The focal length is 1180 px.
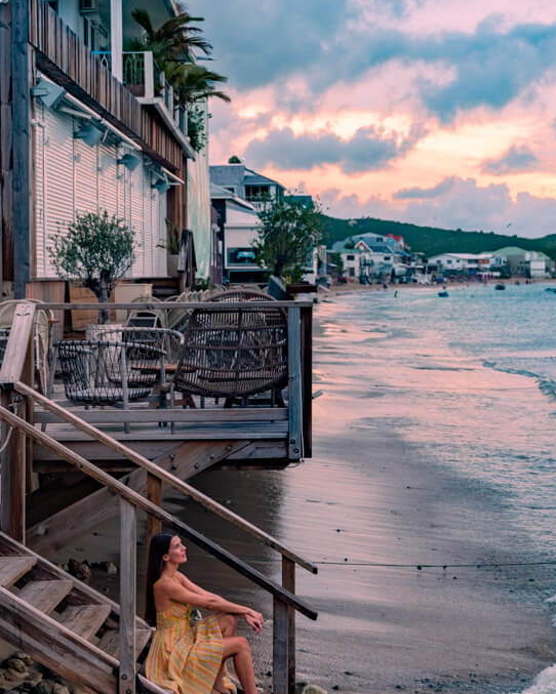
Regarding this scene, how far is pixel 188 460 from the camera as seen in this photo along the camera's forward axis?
870cm

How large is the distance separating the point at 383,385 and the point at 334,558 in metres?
23.1

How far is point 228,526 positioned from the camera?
44.3 feet

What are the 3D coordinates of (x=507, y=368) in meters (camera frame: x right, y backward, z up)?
(9.13, -46.86, -0.86)

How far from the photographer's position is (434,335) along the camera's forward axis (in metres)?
74.4

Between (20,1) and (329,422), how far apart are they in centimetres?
1295

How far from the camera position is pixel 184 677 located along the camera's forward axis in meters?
6.47

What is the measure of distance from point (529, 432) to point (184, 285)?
8556mm

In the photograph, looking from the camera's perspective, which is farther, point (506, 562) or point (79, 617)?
point (506, 562)

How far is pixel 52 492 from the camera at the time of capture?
10.1 metres

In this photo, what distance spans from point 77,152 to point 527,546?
961 cm

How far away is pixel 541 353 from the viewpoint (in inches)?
2340

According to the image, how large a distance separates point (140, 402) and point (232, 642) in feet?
13.9

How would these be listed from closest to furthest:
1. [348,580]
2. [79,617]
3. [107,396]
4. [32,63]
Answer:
1. [79,617]
2. [107,396]
3. [348,580]
4. [32,63]

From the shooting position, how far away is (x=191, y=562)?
11.3 metres

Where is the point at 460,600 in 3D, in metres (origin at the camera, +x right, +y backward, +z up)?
(1.81, -11.65, -2.52)

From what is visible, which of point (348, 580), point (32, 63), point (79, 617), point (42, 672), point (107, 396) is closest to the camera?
point (79, 617)

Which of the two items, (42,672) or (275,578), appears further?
(275,578)

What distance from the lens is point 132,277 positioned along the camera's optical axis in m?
23.4

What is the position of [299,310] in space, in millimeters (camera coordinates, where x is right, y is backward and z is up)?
(159, -8918, 276)

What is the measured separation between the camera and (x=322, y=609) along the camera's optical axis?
10.8 metres

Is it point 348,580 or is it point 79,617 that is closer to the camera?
point 79,617

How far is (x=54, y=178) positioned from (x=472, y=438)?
10.7 m
